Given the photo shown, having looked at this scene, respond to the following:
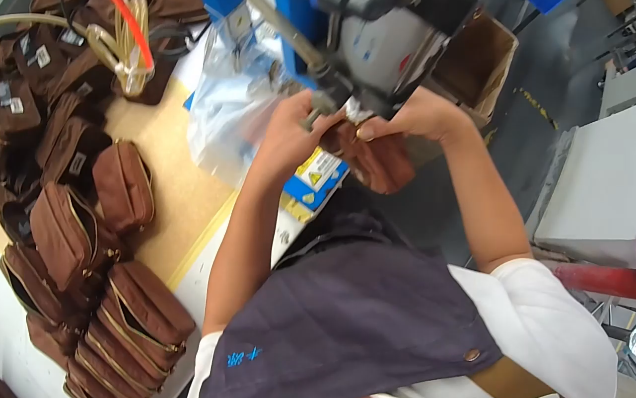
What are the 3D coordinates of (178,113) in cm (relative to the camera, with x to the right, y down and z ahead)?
(-30.5, -17.6, 59.5)

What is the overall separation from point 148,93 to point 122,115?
103 mm

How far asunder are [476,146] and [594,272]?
1024mm

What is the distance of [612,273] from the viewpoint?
68.9cm

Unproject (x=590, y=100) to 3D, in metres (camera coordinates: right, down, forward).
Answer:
(1.784, -0.608, 1.335)

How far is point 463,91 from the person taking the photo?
38.63 inches

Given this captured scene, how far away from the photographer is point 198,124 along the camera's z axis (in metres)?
0.520

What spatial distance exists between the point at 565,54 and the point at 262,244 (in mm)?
2267

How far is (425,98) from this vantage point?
0.325 meters

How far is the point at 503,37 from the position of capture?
760mm

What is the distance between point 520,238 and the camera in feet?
1.116

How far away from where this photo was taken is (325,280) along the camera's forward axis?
32.9cm

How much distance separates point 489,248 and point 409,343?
0.215m

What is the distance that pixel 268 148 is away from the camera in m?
0.320

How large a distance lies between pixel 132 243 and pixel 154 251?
5.3cm

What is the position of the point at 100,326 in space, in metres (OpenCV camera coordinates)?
(-0.438, 0.262, 0.457)

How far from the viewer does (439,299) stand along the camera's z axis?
0.793 feet
